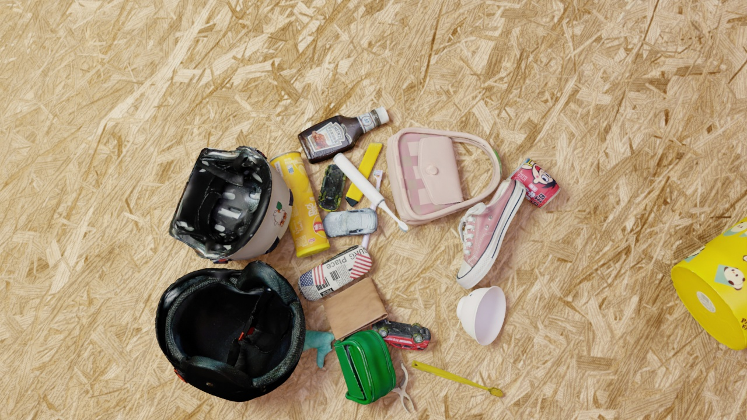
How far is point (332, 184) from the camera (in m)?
1.118
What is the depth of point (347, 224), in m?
1.094
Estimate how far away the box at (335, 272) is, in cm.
110.5
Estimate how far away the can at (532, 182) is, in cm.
110.5
